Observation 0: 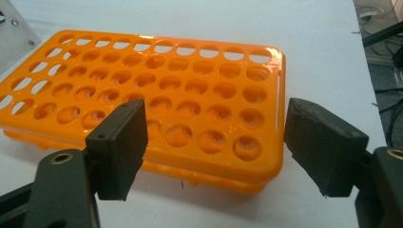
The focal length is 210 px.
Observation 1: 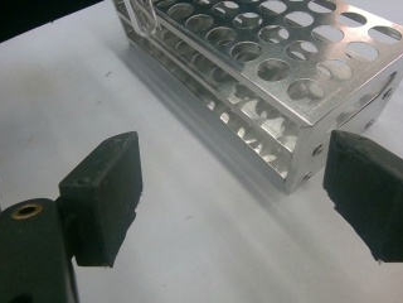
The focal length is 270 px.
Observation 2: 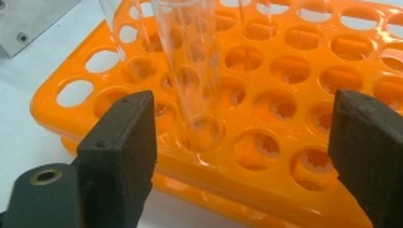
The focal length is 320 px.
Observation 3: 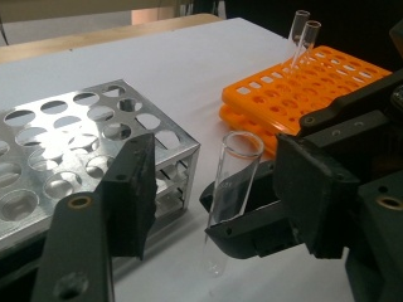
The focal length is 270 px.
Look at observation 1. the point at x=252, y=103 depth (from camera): 17.4 cm
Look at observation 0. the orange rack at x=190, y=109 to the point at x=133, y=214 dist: 9.1 cm
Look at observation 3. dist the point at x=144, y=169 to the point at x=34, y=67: 36.6 cm
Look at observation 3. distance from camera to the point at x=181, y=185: 20.5 cm
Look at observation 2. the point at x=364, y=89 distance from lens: 13.0 cm
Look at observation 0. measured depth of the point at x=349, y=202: 15.3 cm
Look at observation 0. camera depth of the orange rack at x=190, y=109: 15.5 cm
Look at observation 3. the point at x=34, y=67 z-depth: 36.0 cm
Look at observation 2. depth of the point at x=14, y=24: 24.6 cm
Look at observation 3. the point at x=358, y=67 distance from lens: 38.0 cm
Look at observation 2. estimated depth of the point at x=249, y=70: 15.2 cm
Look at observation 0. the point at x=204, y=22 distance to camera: 30.1 cm
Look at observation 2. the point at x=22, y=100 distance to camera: 22.6 cm
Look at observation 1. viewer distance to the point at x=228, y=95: 18.7 cm
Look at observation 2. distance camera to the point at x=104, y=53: 17.4 cm
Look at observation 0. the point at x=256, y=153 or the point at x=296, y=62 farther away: the point at x=296, y=62
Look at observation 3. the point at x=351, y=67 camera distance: 37.9 cm
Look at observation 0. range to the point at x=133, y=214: 15.7 cm
